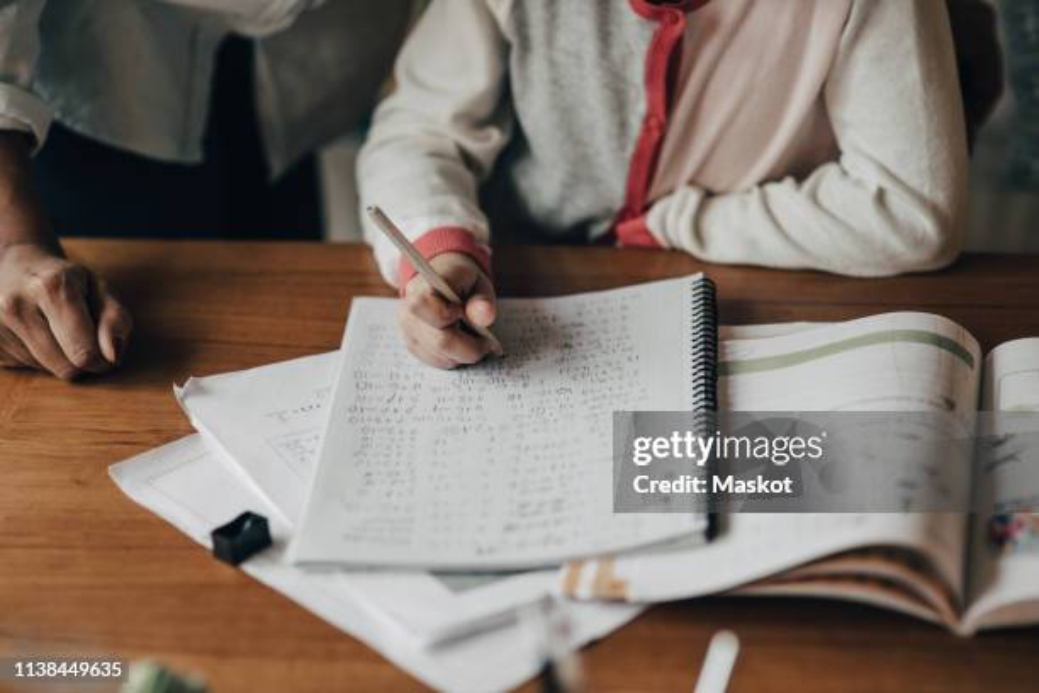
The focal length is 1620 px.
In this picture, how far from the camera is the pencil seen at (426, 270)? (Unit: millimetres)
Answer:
911
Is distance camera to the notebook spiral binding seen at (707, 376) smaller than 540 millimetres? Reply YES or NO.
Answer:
NO
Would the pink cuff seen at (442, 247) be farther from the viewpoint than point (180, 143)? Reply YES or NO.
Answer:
NO
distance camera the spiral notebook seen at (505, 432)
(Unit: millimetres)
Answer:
867
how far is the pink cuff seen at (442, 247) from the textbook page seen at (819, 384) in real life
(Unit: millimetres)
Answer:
253
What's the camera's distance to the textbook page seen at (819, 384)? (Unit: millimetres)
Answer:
870
